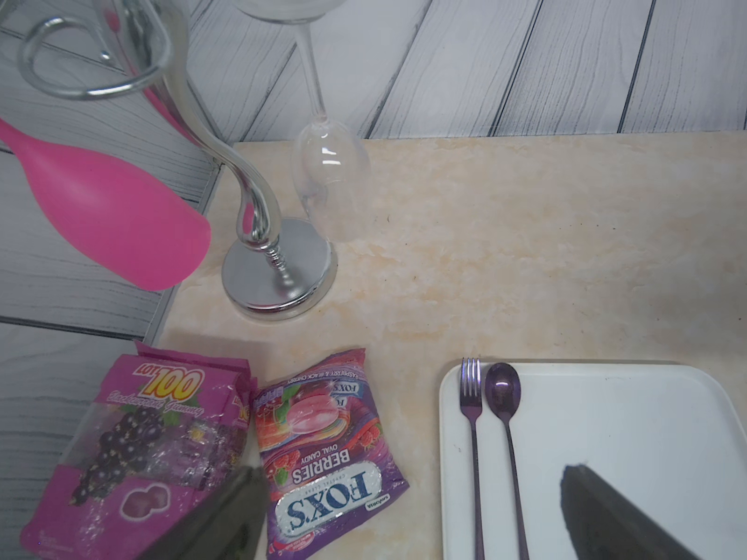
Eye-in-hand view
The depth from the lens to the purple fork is 13.1 inches.
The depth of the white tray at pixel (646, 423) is 12.7 inches.
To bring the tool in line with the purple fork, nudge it right.
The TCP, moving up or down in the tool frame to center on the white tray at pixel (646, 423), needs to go 6.6 inches down.
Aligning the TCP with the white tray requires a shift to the right.
